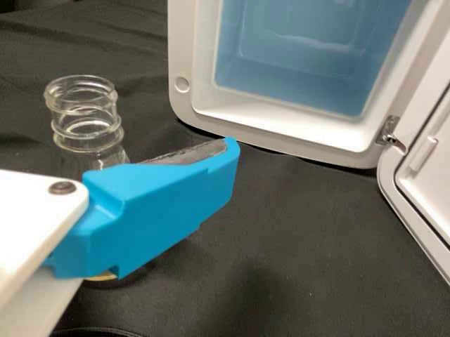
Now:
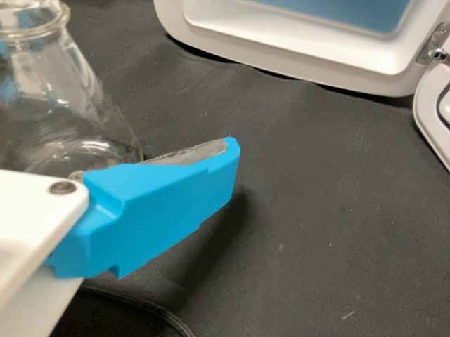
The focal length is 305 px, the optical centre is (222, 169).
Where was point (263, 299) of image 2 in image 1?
out of view
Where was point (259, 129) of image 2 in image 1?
[253, 196]
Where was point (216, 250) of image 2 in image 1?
[220, 299]
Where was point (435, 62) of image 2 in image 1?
[389, 145]
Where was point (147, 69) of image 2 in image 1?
[162, 147]
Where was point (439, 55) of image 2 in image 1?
[391, 139]
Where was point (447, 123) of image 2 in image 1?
[402, 192]
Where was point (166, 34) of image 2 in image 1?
[178, 120]
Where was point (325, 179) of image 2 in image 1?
[307, 238]
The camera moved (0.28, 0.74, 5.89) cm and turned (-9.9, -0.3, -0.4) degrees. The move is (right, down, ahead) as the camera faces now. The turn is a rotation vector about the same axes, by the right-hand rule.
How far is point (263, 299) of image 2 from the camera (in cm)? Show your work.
Match in image 1: out of view, so can't triangulate
Estimated depth ≈ 16.5 cm
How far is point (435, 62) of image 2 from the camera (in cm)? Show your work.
Match in image 1: (389, 145)
Lens distortion: small
With the camera's turn undone = (389, 145) rotated by (9.9, 0.3, 0.4) degrees = (396, 92)
Parallax in x = 396 - 435 = -39 px
Pixels from centre = 396 - 222 = 174 px
Depth = (focal length · move right - pixels from centre · move ahead) / parallax = (305 · 0.28 - 174 · 5.89) / (-39) = (85.4 - 1024.86) / (-39) = -939.46 / (-39) = 24.1 cm
